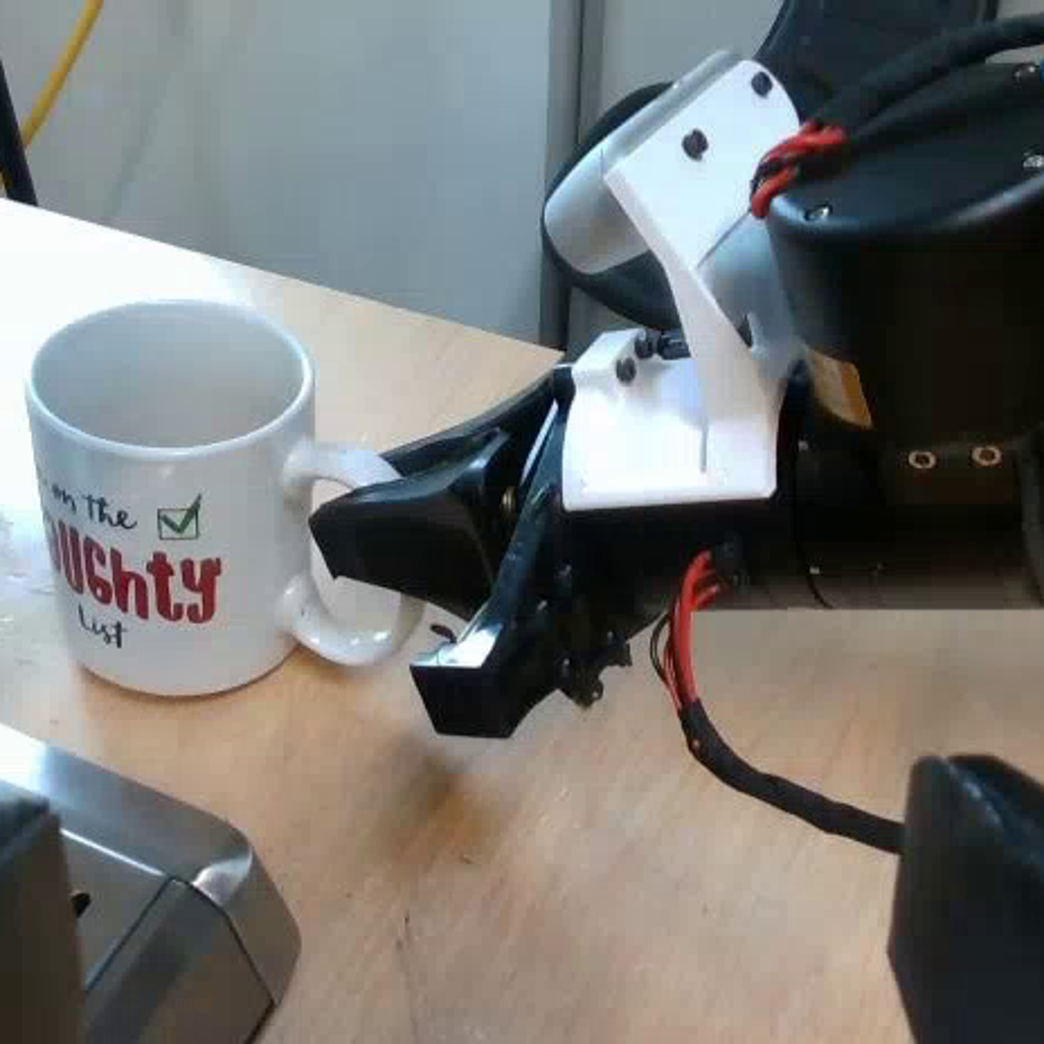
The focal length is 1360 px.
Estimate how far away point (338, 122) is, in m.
1.26
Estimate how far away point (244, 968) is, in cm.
32.3
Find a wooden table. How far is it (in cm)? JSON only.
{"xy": [608, 901], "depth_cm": 37.5}
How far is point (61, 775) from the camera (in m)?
0.34
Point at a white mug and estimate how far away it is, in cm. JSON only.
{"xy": [167, 507], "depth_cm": 36.2}
